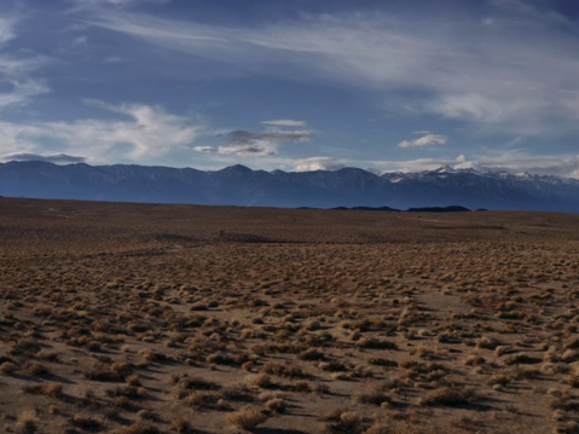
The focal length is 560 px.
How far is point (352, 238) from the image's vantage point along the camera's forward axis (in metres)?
73.3

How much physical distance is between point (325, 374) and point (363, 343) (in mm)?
3274

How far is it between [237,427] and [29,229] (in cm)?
7020

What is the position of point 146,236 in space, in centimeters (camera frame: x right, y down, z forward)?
(-1763, 241, 6881)

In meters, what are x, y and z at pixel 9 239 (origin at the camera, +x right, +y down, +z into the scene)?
(-31.24, 2.57, 62.04)

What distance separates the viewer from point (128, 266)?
4060 centimetres

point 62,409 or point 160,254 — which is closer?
point 62,409

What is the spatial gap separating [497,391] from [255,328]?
9.21 metres

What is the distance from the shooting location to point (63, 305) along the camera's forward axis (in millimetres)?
23246

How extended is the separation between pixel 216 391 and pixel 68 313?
11078mm

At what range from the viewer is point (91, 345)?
1580 cm

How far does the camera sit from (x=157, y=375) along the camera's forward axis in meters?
13.3

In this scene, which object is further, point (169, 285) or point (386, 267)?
point (386, 267)

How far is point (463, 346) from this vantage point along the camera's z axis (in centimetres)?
1671

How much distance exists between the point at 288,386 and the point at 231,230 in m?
67.6

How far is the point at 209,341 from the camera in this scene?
674 inches

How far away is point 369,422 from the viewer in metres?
10.2

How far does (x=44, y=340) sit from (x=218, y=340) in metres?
5.14

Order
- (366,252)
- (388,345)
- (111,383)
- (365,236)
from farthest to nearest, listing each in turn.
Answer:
(365,236) > (366,252) > (388,345) > (111,383)

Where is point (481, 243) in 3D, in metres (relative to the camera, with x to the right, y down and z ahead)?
(20.82, 2.89, 60.15)

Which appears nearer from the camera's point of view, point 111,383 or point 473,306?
point 111,383

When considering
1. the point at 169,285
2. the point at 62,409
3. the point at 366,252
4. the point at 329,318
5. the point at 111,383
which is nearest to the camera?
the point at 62,409

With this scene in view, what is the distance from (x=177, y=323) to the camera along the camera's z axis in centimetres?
2026
